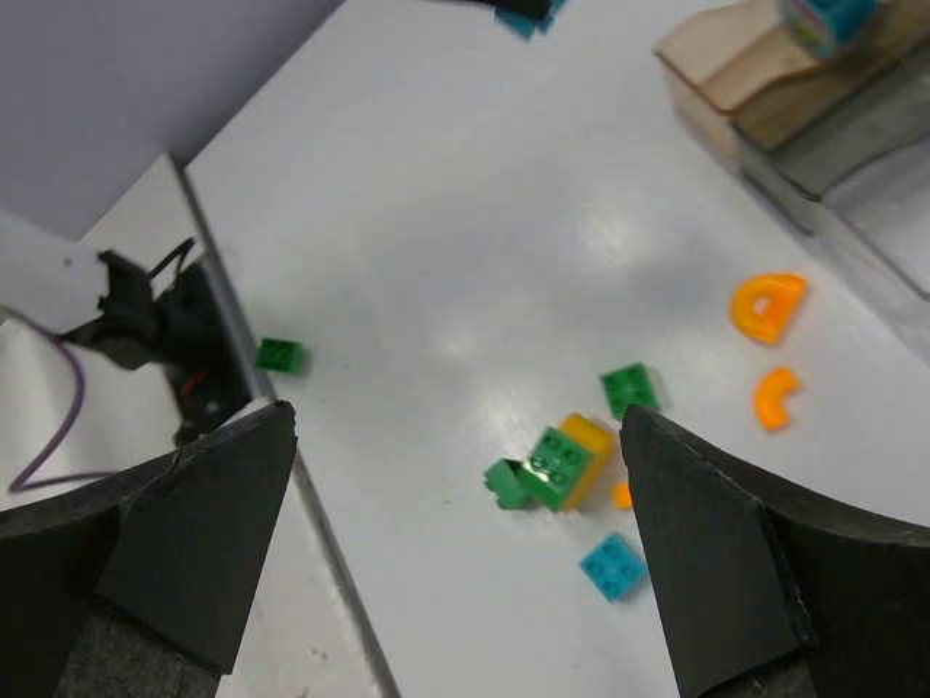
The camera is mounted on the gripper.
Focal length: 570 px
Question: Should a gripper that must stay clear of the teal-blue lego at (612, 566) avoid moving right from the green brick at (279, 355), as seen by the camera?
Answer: yes

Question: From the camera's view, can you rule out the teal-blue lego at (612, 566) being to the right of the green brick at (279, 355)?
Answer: no

